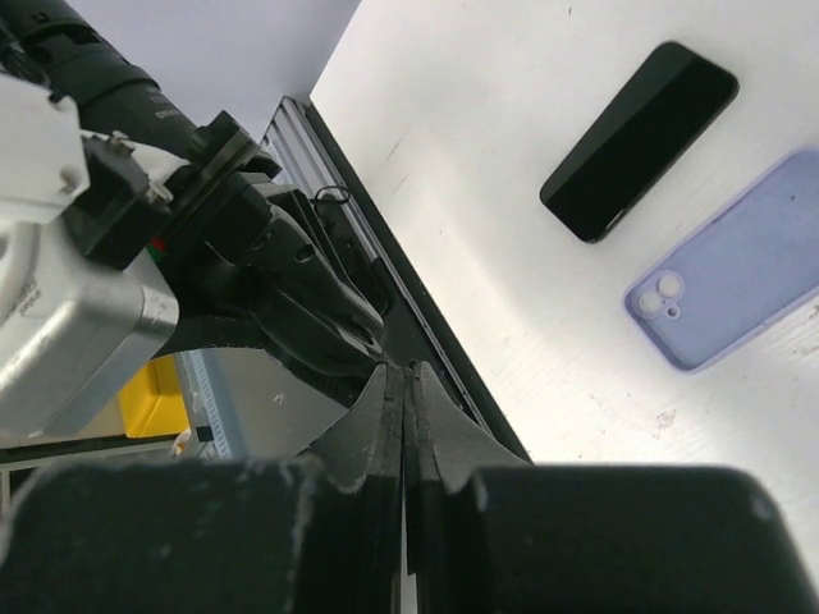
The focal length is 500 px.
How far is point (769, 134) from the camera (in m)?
0.312
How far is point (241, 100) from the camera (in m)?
0.703
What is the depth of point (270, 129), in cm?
76.0
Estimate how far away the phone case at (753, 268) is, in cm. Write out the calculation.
Real size: about 7.5 cm
Edge pixels: (712, 217), (789, 311)
Size in pixels = sqrt((789 - 712)^2 + (311 - 217)^2) = 122 px
Distance = focal length * real size / size in pixels = 500 * 7.5 / 122 = 30.7 cm
